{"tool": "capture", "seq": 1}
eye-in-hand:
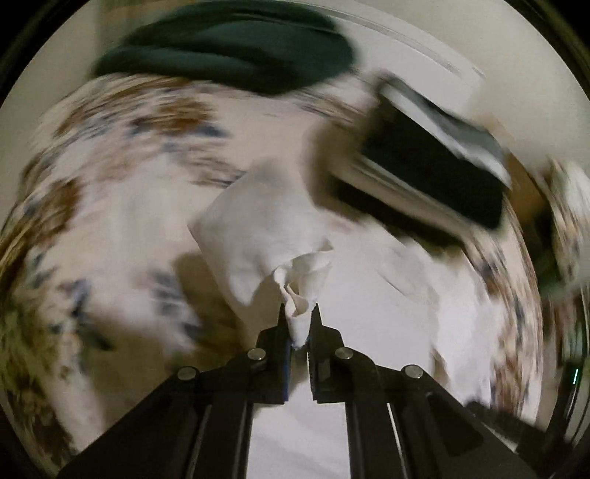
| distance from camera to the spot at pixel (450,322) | 25 centimetres |
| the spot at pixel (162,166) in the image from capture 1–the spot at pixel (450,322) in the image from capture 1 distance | 47 centimetres |
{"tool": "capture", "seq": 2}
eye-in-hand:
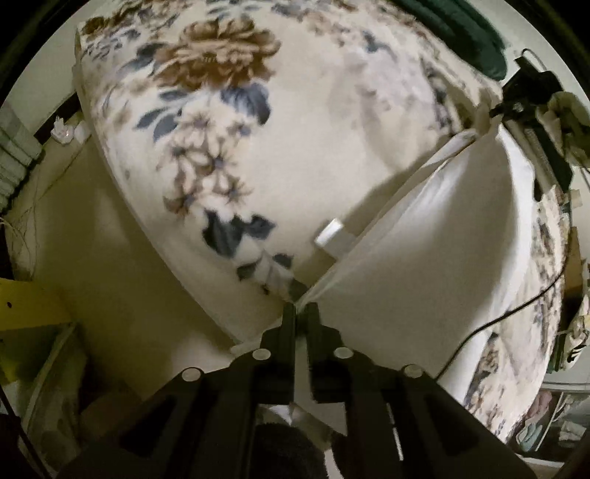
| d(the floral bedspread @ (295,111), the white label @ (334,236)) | 13 centimetres |
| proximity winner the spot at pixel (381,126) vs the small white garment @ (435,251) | the small white garment @ (435,251) |
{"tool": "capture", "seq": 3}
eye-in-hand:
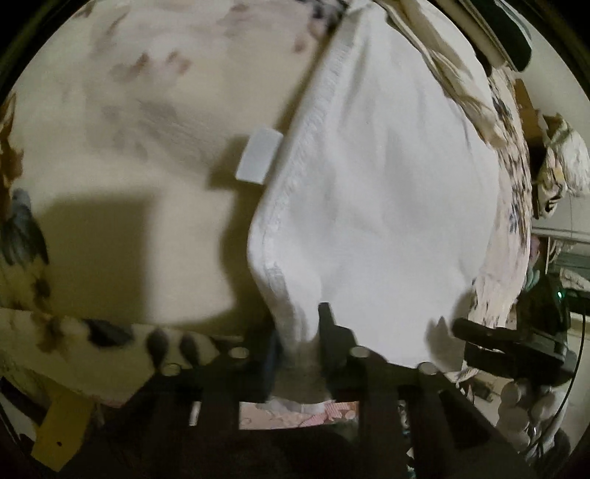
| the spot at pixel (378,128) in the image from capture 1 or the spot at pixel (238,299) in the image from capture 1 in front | the spot at pixel (238,299) in the image from capture 1 |
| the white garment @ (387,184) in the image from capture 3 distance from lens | 10 centimetres |
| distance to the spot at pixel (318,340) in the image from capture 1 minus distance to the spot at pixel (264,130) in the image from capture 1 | -27 centimetres |
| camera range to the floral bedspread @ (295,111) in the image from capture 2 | 18 centimetres |
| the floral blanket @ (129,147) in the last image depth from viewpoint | 6 centimetres |
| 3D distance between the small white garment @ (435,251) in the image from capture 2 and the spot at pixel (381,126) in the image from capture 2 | 13 centimetres |
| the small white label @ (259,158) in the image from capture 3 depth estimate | 8 centimetres |
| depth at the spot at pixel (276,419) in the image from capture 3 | 10 centimetres |
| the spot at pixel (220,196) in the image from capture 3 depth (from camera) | 8 centimetres |
